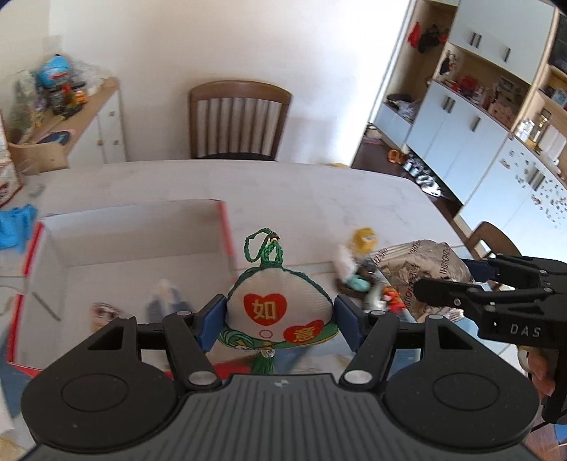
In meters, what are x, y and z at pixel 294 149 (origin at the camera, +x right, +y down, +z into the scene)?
(0.071, -0.476, 1.396)

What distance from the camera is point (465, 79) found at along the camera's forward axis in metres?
1.816

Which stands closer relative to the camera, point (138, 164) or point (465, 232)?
point (138, 164)

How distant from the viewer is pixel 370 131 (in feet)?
9.135

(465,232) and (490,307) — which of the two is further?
(465,232)

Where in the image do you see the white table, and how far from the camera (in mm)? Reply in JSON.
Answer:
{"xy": [301, 192], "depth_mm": 575}

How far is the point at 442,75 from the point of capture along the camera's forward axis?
1916 millimetres

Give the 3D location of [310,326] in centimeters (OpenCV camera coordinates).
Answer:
(1.5, 4.6, 13.2)

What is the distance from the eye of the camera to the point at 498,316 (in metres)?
0.111

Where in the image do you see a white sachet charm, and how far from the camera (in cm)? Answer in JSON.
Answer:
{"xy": [276, 301], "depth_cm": 12.7}

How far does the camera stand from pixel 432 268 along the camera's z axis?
19.0 centimetres

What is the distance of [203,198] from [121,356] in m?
0.468

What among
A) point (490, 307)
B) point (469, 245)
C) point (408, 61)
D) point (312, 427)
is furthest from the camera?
point (408, 61)

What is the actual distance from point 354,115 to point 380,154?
4.757 ft

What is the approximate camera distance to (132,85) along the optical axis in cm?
88.1

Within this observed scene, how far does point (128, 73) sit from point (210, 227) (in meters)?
0.985

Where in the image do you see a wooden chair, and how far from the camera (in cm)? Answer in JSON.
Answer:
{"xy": [237, 117], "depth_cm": 111.0}

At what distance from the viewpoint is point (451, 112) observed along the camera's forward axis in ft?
6.079

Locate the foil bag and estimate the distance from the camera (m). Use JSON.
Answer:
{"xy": [420, 273], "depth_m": 0.193}

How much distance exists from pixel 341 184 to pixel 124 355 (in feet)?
2.035

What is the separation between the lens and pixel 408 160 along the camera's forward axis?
7.952 ft
